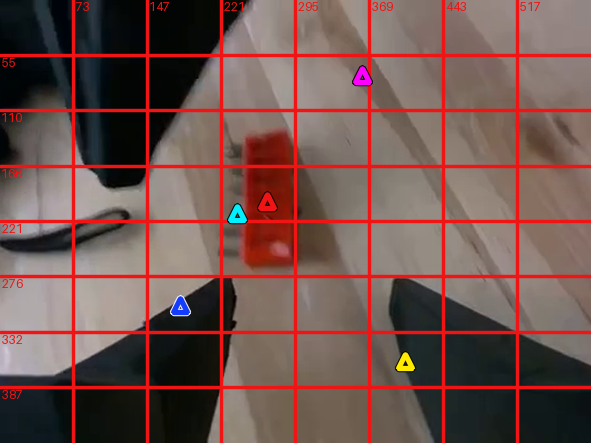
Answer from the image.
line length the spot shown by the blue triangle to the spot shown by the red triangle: 2.4 inches
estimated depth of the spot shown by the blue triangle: 3.2 inches
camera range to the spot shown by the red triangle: 5.3 inches
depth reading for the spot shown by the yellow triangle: 3.9 inches
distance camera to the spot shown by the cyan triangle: 5.6 inches
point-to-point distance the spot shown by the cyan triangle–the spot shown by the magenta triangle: 2.9 inches
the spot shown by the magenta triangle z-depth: 6.3 inches
